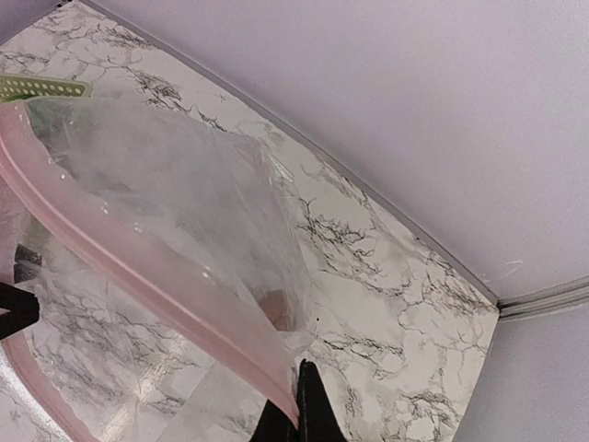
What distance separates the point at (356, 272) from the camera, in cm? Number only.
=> 43.3
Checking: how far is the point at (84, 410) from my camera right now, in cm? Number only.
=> 26.8
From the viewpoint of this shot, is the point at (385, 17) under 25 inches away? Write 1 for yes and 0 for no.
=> 1
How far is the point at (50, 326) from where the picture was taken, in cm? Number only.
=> 29.0
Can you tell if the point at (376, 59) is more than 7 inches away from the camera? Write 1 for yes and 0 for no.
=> 1
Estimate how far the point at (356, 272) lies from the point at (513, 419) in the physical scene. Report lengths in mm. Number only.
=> 358
